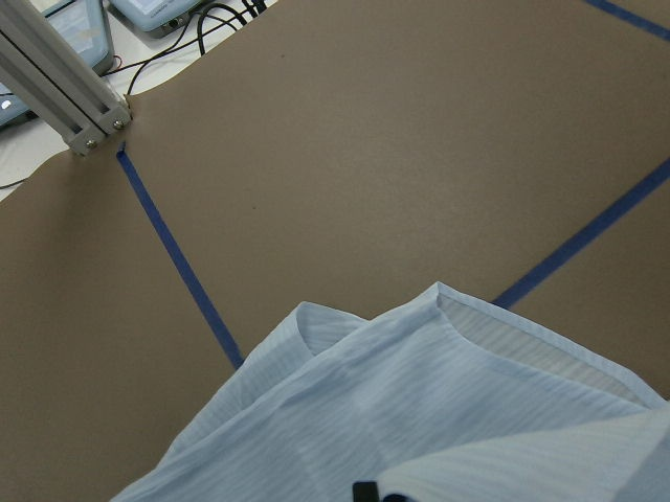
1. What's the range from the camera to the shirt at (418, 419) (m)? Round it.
about 0.28 m
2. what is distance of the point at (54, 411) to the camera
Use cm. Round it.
about 35 cm
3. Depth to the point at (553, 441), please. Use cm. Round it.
about 21 cm
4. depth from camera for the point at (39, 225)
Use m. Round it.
about 0.46 m
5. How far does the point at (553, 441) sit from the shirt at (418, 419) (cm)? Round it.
about 8 cm
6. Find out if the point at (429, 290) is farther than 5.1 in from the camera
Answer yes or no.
yes
